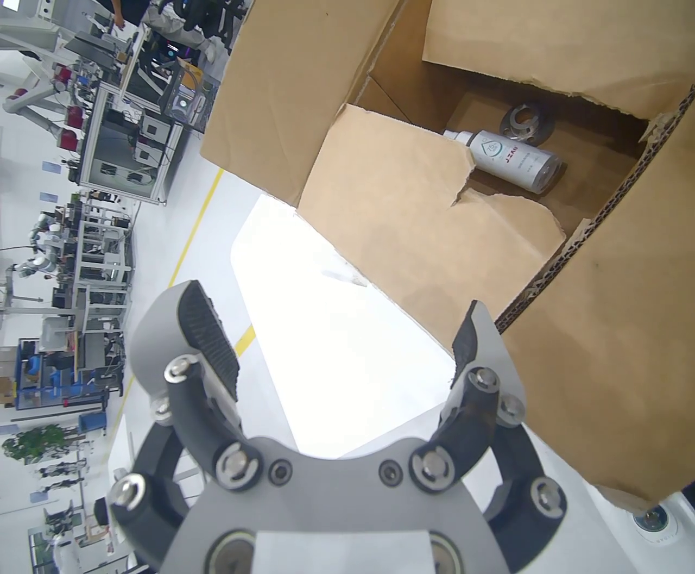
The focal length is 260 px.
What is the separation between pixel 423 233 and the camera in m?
0.190

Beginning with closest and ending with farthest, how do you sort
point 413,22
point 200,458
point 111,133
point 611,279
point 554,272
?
1. point 200,458
2. point 611,279
3. point 554,272
4. point 413,22
5. point 111,133

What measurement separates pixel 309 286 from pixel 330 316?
0.262ft

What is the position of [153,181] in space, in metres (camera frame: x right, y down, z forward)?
(-2.251, -1.319, 3.051)

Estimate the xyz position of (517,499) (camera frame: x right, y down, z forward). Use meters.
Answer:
(0.048, 0.056, 0.064)

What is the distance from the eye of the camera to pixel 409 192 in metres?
0.201

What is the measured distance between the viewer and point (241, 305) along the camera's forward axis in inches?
73.04

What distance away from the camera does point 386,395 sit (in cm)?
38.3

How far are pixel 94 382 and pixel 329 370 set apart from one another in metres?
5.855

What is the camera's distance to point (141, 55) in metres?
2.225

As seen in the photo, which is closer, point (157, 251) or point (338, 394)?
point (338, 394)

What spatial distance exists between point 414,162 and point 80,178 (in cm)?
403.5

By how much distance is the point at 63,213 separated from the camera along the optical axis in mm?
4274

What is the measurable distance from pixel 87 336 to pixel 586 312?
6.099 m

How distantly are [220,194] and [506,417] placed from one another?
100.45 inches

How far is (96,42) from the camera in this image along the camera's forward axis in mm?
2151

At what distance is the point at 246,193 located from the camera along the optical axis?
1.941 metres

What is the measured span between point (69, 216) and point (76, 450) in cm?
469.6

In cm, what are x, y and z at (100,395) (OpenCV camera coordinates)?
(-457.3, 204.8, 469.9)

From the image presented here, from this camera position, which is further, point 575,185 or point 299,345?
point 299,345

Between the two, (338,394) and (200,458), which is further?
(338,394)

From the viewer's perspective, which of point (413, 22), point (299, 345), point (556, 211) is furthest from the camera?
point (299, 345)

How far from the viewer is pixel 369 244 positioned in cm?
22.7
